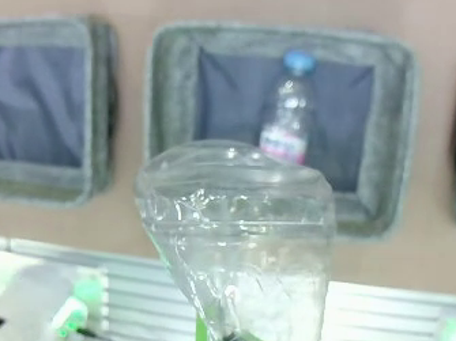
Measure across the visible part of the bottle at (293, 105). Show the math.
Actual size ~ 4.4 cm
Edge pixels: (272, 101), (311, 109)
Size in the image = sqrt((311 - 272)**2 + (109 - 101)**2) = 40 px
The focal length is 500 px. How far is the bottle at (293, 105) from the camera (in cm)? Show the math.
Depth = focal length * actual size / size in the image = 500 * 4.4 / 40 = 55.0 cm
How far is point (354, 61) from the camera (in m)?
0.54
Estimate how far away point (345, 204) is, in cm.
59.2
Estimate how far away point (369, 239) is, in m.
0.53
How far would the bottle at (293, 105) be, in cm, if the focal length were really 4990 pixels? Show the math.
Depth = focal length * actual size / size in the image = 4990 * 4.4 / 40 = 548.9 cm
